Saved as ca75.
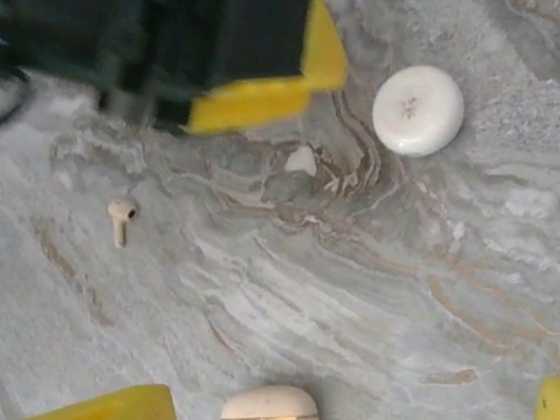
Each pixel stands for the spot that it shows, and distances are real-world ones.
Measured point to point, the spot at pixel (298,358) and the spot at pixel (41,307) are 0.21 metres apart.
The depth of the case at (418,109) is 0.28 metres.
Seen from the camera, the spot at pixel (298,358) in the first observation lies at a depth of 0.31 metres.
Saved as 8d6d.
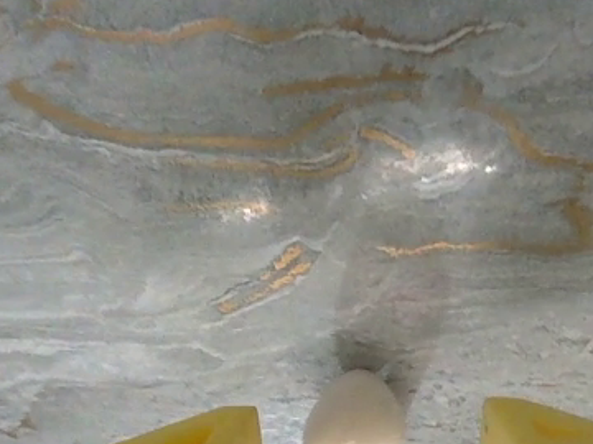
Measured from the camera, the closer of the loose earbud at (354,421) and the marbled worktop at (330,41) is the marbled worktop.
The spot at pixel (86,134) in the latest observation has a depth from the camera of 0.10 metres.
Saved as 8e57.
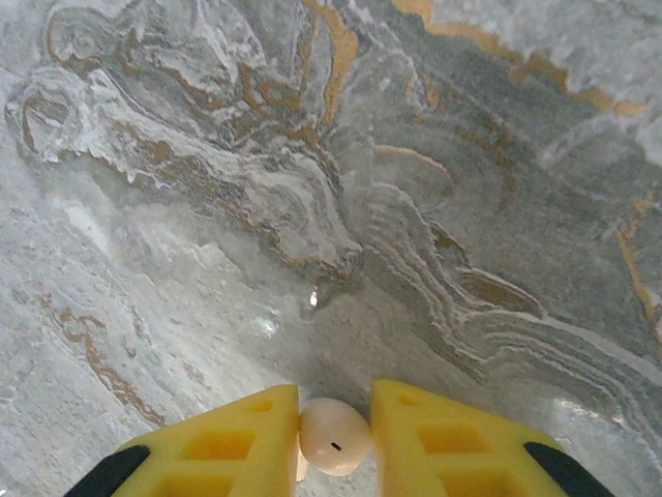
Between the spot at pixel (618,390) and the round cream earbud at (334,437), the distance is 0.06 metres.
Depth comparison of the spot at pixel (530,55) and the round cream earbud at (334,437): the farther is the round cream earbud at (334,437).
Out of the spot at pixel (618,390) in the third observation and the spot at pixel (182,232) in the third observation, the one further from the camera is the spot at pixel (182,232) in the third observation.
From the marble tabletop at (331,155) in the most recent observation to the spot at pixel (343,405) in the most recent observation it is 0.06 metres.
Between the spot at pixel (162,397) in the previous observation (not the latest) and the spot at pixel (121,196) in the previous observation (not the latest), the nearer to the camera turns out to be the spot at pixel (121,196) in the previous observation (not the latest).
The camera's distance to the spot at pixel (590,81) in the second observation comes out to 0.08 metres.
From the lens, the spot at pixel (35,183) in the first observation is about 0.46 metres away.
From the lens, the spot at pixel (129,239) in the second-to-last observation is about 0.11 metres away.
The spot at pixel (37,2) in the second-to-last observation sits 0.09 metres from the camera.
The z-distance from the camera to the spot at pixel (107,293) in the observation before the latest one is 0.12 metres.
